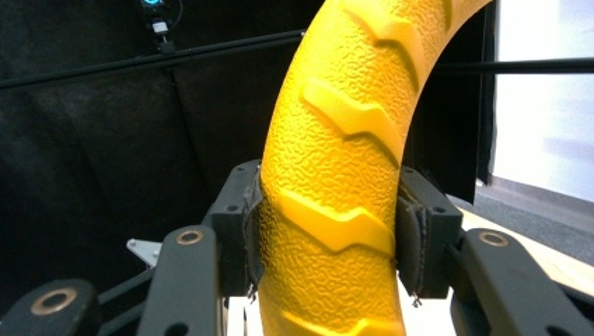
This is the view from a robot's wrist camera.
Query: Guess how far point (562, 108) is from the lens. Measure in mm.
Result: It's about 1344 millimeters away.
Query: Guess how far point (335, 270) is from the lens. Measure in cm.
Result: Roughly 7.8 centimeters.
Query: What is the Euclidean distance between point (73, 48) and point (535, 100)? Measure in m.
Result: It's about 1.900 meters.
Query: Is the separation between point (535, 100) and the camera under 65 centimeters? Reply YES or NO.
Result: NO
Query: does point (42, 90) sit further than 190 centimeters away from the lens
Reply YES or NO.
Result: NO
